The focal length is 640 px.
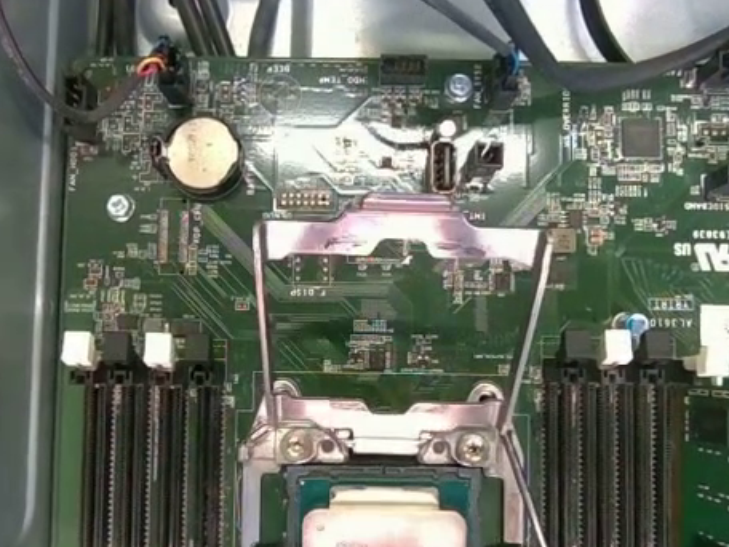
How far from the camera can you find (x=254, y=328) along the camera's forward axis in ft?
0.569

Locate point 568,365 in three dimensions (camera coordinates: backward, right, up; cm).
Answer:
(-16.5, 5.3, -2.4)

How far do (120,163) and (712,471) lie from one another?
0.175 m

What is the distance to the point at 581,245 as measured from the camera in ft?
0.587

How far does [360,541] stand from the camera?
0.512 ft

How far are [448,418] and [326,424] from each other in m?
0.032

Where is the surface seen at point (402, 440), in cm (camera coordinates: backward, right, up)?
(-16.4, 1.0, -4.4)

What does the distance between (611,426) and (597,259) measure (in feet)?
0.150

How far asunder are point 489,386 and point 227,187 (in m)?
0.090

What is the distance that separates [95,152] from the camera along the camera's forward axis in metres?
0.180

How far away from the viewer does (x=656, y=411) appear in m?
0.167

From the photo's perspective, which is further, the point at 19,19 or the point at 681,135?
the point at 681,135

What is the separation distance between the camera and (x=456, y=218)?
127mm

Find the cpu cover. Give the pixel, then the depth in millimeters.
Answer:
(403,223), 127 millimeters

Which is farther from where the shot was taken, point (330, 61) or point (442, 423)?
point (330, 61)

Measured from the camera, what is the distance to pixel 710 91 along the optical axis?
0.186 metres

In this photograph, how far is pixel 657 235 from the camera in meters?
0.179

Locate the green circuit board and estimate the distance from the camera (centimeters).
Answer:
(611,250), 17.9 centimeters
